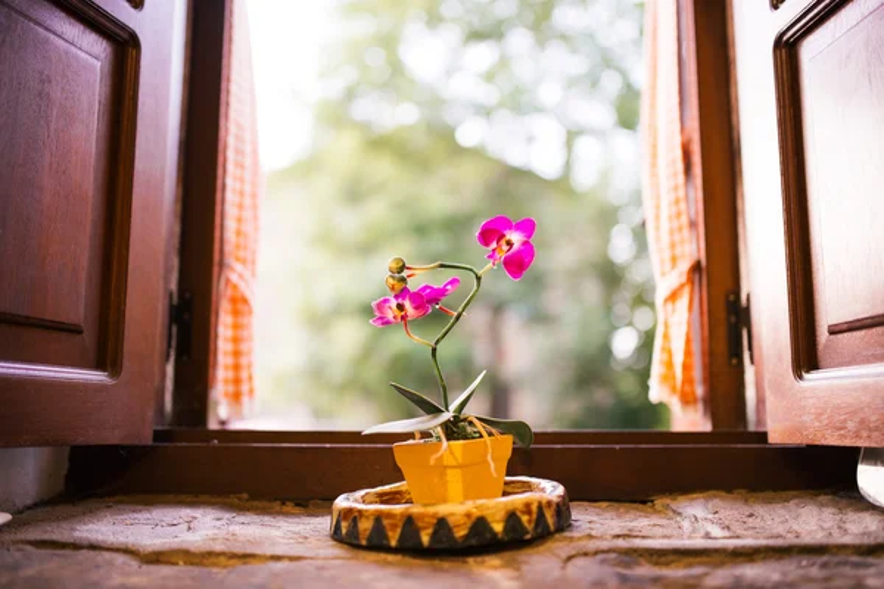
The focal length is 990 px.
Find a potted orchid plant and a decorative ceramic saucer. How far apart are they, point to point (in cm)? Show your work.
Potted orchid plant: at (447, 421), depth: about 72.5 cm
Decorative ceramic saucer: at (450, 519), depth: about 65.4 cm
Offset across the image: about 5.5 cm
Depth offset = 72.5 - 65.4 = 7.1 cm
Distance = sqrt(offset across the image^2 + depth offset^2) = sqrt(5.5^2 + 7.1^2) = 9.0 cm
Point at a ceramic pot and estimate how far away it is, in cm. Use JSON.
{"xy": [454, 468], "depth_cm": 69.2}
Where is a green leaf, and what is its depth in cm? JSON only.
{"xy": [411, 424], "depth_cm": 68.4}
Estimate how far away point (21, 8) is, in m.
0.779
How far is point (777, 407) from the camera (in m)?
0.860
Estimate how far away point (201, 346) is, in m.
1.060
